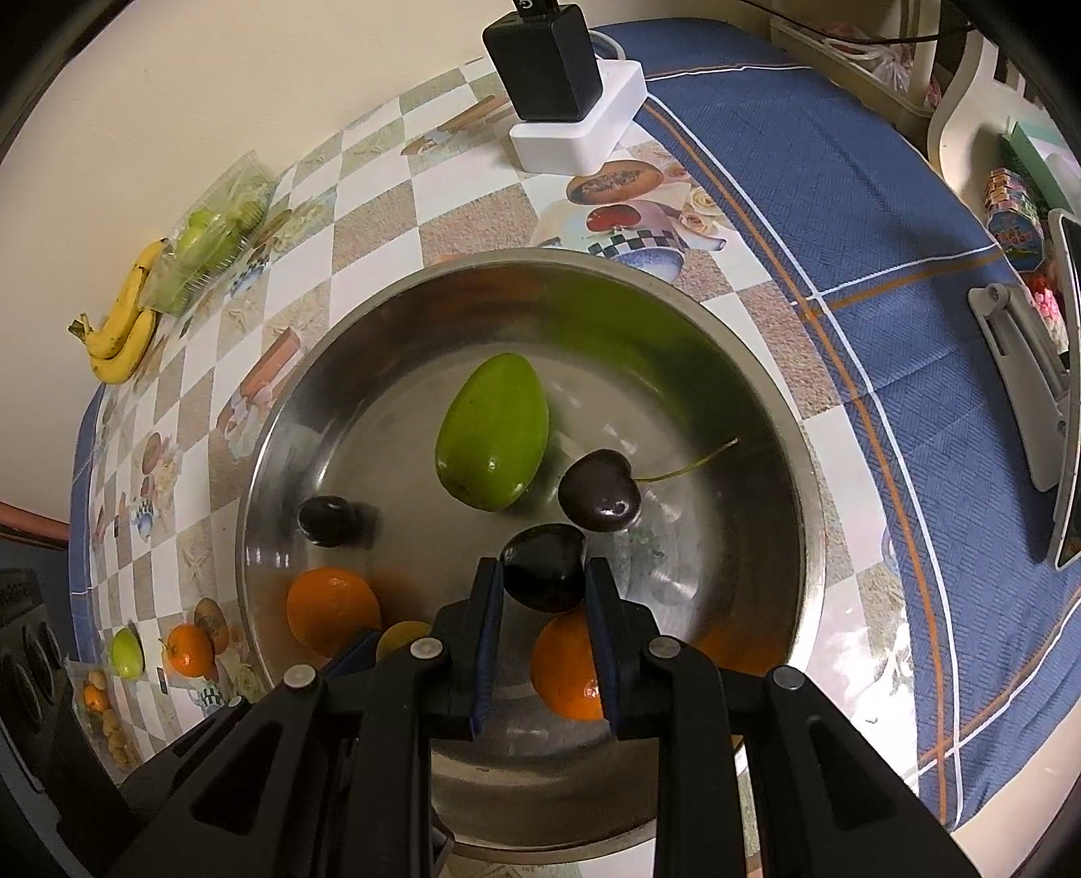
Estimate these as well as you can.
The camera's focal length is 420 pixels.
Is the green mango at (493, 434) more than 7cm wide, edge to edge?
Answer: Nope
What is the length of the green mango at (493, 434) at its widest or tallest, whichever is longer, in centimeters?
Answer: Approx. 5.4cm
